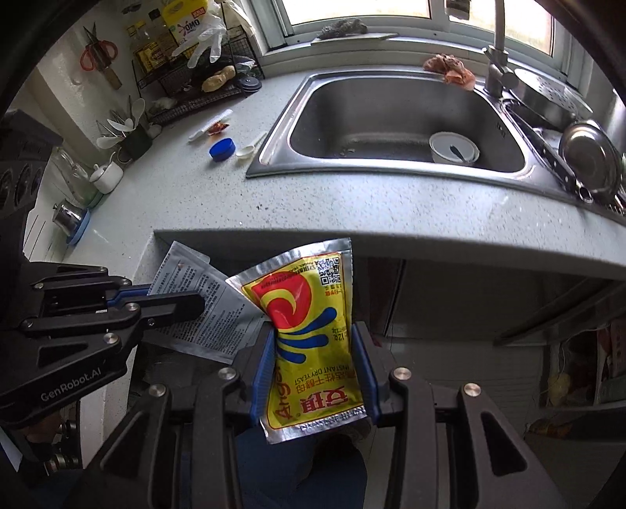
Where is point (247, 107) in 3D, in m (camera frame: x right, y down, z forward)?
(-0.150, -0.358, 0.433)

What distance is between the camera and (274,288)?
4.37 inches

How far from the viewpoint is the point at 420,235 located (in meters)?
0.21

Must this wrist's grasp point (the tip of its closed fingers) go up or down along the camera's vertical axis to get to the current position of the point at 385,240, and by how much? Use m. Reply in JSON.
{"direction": "up", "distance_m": 0.062}

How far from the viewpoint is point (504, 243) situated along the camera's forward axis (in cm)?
18.3

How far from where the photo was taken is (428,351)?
2.747 feet

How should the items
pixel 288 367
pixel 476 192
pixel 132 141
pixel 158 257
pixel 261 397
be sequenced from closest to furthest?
pixel 261 397
pixel 288 367
pixel 476 192
pixel 158 257
pixel 132 141

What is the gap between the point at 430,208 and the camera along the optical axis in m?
0.22

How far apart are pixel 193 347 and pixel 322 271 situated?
102mm

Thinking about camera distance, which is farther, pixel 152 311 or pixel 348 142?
pixel 348 142

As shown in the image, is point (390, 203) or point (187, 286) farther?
point (390, 203)

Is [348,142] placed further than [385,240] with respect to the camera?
Yes

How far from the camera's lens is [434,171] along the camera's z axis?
0.727ft

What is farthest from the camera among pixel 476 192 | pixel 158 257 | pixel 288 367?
pixel 158 257

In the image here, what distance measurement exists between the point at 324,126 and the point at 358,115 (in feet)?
0.33

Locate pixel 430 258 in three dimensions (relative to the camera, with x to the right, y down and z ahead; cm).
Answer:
(12.2, -0.9, 22.8)

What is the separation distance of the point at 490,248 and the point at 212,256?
13.93 inches

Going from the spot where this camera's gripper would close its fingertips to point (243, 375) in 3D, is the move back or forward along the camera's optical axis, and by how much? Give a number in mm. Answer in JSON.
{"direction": "back", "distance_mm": 53}

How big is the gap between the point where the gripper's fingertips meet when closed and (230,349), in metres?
0.06

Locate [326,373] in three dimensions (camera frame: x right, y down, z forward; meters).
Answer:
(0.006, 0.051, 0.106)

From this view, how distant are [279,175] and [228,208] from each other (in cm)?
7.9

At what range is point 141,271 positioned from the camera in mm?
303

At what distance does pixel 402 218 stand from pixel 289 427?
20.1 centimetres

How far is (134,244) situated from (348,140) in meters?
0.55

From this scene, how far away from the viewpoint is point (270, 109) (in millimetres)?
405

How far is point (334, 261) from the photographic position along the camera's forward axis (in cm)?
11.3

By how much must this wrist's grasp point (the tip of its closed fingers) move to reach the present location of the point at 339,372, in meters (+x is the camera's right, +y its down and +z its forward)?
(0.011, 0.014, -0.023)
